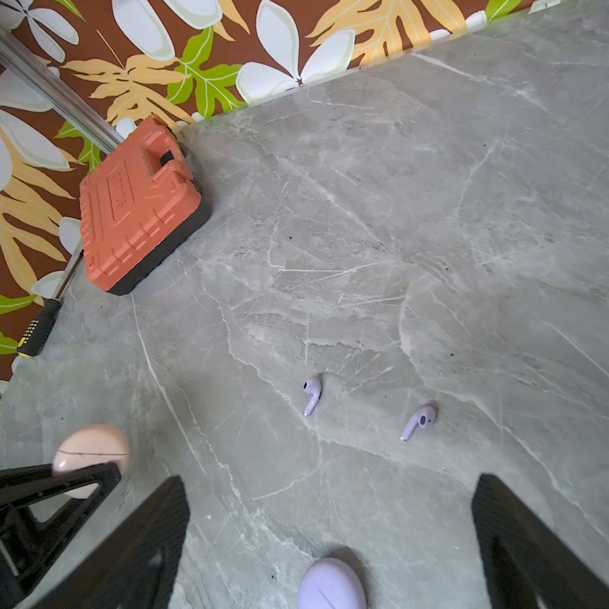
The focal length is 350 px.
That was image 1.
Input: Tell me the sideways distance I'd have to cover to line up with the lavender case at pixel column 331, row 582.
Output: right: 0.5 centimetres
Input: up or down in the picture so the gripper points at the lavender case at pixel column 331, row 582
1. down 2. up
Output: 1
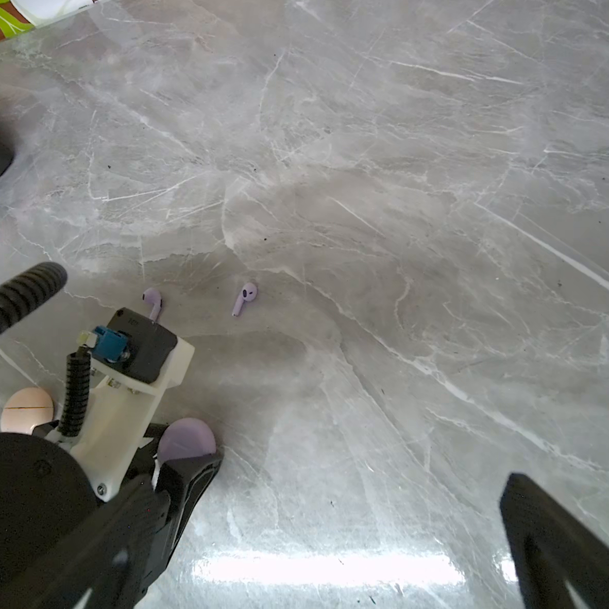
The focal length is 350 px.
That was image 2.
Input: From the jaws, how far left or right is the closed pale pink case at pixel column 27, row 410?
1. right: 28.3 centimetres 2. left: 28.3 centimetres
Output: 2
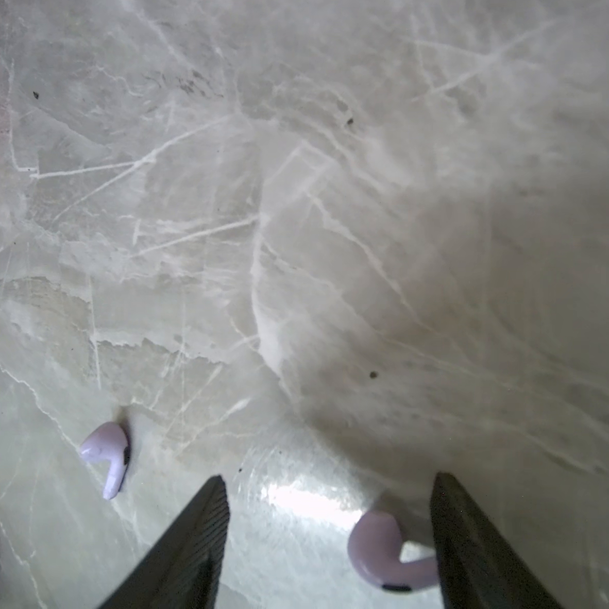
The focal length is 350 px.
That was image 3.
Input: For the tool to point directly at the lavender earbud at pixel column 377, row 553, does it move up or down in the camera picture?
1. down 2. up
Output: 1
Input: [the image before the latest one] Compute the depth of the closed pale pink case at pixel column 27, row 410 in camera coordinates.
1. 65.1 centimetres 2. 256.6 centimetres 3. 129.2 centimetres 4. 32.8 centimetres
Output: 4
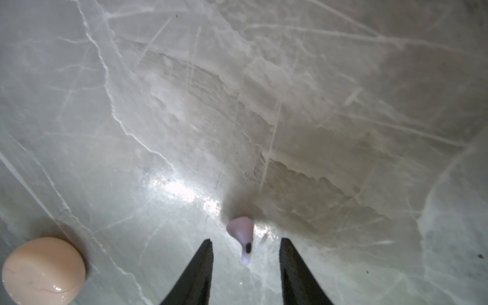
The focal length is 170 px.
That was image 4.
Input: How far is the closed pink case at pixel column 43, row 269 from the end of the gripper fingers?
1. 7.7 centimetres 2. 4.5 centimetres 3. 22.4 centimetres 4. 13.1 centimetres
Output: 4
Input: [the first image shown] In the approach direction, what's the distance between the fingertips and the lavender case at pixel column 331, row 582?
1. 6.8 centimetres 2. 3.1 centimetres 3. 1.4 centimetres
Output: 1
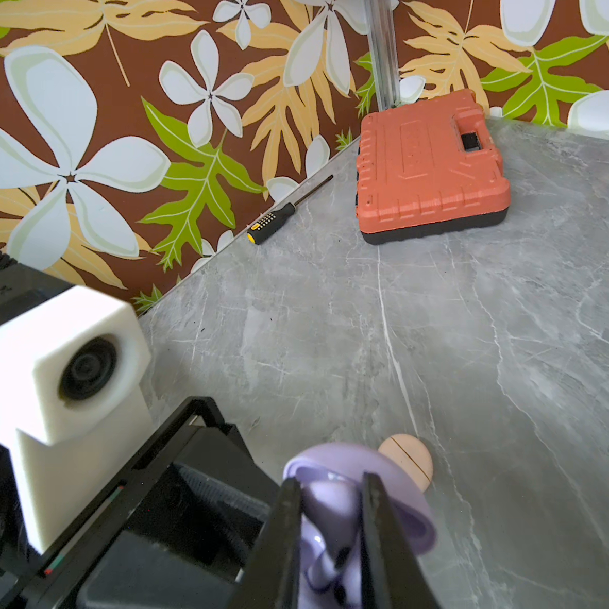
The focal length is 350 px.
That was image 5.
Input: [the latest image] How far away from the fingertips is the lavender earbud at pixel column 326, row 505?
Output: 0.6 centimetres
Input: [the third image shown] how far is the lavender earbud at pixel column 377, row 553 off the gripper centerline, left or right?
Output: right: 1.5 centimetres
